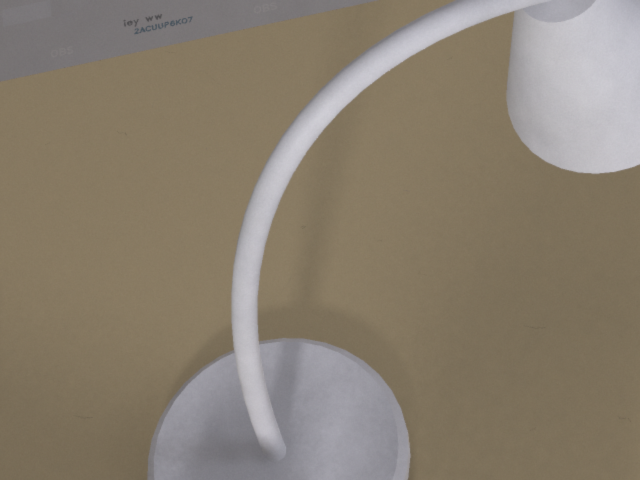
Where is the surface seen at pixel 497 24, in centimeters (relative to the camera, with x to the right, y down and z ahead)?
(11.7, -14.2, 107.7)

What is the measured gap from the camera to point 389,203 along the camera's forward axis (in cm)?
101.7

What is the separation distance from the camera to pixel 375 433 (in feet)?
3.00

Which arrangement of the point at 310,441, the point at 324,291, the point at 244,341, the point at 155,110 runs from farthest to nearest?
1. the point at 155,110
2. the point at 324,291
3. the point at 310,441
4. the point at 244,341

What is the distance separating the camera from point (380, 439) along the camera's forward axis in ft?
2.99

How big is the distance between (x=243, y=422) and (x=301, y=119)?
27.4 centimetres

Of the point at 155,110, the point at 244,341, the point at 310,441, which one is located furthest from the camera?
the point at 155,110

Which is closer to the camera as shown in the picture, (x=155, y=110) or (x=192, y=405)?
(x=192, y=405)

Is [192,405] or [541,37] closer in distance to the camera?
[541,37]

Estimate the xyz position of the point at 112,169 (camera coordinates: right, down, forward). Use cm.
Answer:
(-13.6, -4.6, 106.8)

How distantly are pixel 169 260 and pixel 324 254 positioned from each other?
9.9 cm

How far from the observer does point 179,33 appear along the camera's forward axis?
7.606 feet

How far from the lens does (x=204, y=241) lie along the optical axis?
102.5 cm

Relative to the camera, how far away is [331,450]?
0.91 metres

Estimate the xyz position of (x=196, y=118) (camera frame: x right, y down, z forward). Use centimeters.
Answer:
(-8.2, -8.0, 107.9)

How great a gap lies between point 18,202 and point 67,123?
6.7 centimetres

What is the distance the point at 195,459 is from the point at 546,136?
0.943ft

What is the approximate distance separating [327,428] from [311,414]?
0.01 meters

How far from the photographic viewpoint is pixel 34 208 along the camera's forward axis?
1.06 metres

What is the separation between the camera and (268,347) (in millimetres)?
956

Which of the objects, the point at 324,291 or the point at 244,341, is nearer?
the point at 244,341

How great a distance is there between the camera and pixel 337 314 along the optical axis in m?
0.98

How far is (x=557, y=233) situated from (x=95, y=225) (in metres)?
0.29
